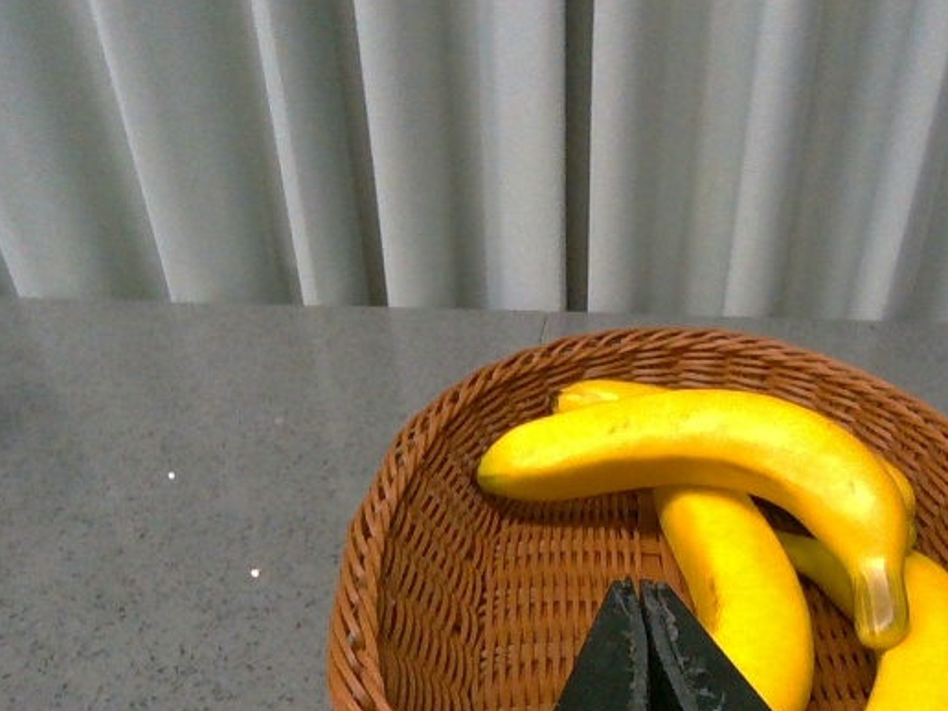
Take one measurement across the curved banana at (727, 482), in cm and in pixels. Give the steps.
Physical size ≈ 15.2 cm
Edge pixels: (558, 414), (904, 554)
Size in the image = √((904 - 558)² + (554 - 414)²) = 373 px
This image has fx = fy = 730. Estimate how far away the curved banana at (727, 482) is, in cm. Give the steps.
Distance = focal length × physical size / size in the image = 730 × 15.2 / 373 = 29.7 cm
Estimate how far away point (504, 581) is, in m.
0.326
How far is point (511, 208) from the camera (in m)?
0.608
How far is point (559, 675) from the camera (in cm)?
28.1
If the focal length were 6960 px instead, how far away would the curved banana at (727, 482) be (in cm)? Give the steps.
Distance = focal length × physical size / size in the image = 6960 × 15.2 / 373 = 283.6 cm
